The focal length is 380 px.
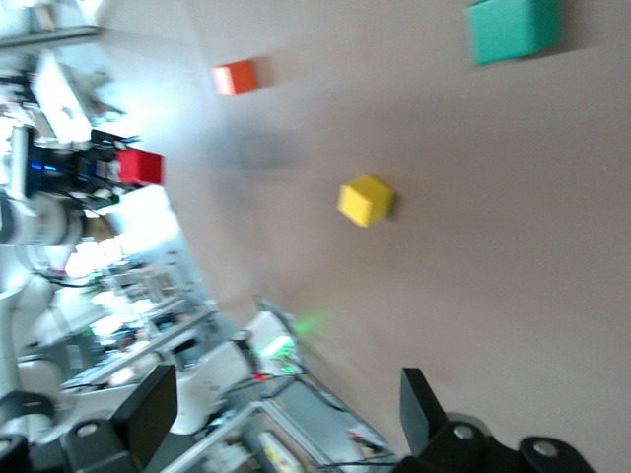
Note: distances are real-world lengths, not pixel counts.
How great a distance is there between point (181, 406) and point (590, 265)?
1.00 metres

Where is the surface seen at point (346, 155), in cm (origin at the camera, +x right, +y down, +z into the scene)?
(4.4, -12.7, 58.6)

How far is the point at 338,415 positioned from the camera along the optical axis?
3.618 ft

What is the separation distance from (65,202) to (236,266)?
0.68 meters

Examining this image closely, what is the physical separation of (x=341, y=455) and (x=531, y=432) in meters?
0.79

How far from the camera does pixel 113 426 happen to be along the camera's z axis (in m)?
0.11

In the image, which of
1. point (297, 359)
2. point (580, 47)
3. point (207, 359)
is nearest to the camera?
point (580, 47)

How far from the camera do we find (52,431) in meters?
0.66

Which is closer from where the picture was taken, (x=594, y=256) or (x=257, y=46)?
(x=594, y=256)

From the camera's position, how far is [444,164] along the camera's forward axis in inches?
18.06

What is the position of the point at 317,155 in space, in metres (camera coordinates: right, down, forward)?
(0.000, -0.139, 0.641)

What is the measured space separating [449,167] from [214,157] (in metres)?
0.68

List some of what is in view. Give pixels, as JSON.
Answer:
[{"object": "red block", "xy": [140, 168]}]

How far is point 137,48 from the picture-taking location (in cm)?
105.6

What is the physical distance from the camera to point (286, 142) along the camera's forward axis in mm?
695

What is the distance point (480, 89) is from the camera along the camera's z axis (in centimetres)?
38.5

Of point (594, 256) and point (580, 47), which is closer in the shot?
point (580, 47)

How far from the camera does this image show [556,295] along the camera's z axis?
16.56 inches
